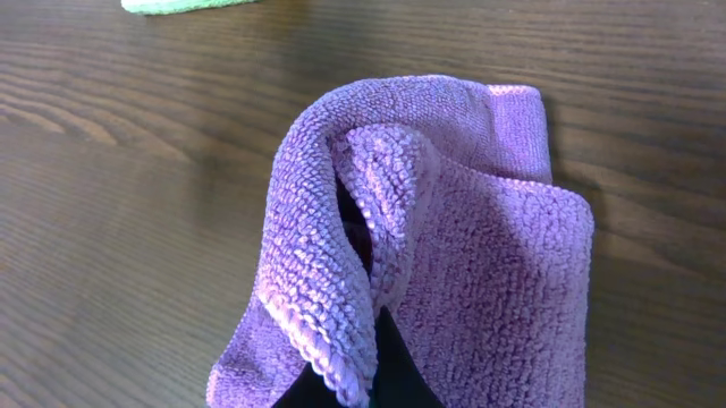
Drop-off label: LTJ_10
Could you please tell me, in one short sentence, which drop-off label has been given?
The drop-off label is LTJ_10.
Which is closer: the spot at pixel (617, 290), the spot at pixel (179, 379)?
spot at pixel (617, 290)
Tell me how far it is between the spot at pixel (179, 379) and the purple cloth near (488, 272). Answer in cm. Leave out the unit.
16.9
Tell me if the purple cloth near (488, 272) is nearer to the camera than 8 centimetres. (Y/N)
N
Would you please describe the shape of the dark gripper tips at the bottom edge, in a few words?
Narrow and tapering to points
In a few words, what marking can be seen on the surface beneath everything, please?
Wood grain lines
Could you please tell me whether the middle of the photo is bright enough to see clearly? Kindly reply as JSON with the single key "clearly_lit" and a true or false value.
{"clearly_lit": true}
